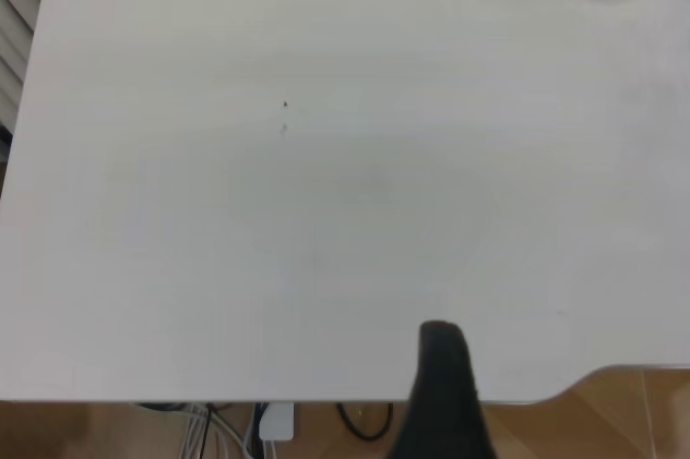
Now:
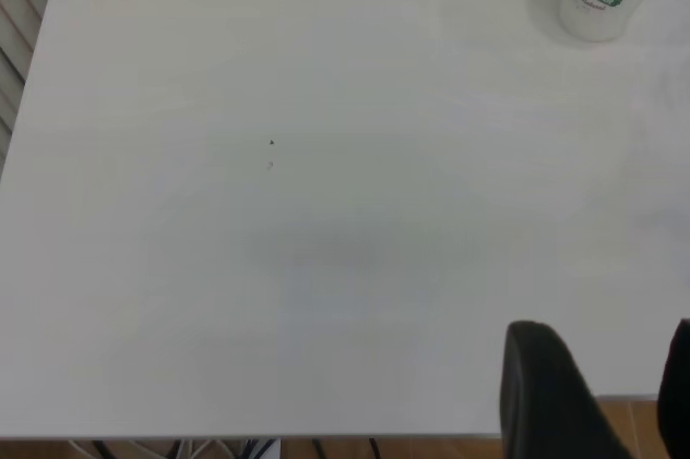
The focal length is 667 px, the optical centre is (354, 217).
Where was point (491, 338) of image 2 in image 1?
[507, 308]
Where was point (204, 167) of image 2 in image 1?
[218, 131]
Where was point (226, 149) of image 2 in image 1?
[240, 113]
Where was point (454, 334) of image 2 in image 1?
[470, 303]
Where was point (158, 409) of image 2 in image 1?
[180, 375]
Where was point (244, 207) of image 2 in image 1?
[259, 173]
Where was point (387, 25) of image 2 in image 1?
out of view
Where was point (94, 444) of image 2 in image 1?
hidden
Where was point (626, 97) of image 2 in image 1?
[652, 57]
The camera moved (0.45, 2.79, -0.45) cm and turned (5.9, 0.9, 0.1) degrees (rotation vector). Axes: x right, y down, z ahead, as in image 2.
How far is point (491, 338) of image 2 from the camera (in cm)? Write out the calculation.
In image 1: (507, 308)
Lens distortion: small
With the camera's turn undone = (507, 308) rotated by (-5.9, -0.9, -0.1) degrees = (499, 378)
Shift in y = 378 − 338 = 40 px
Pixels from centre = 378 − 217 = 161 px
Depth = (focal length × move down − pixels from centre × move ahead) ÷ shift = (667 × 2.79 − 161 × (-0.45)) ÷ 40 = (1860.93 − (-72.45)) ÷ 40 = 1933.38 ÷ 40 = 48.3 cm
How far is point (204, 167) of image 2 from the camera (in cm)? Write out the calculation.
In image 1: (218, 131)
Lens distortion: small
With the camera's turn undone = (218, 131) rotated by (-5.9, -0.9, -0.1) degrees = (208, 200)
Shift in y = 200 − 167 = 33 px
Pixels from centre = 200 − 217 = -17 px
Depth = (focal length × move down − pixels from centre × move ahead) ÷ shift = (667 × 2.79 − (-17) × (-0.45)) ÷ 33 = (1860.93 − 7.65) ÷ 33 = 1853.28 ÷ 33 = 56.2 cm
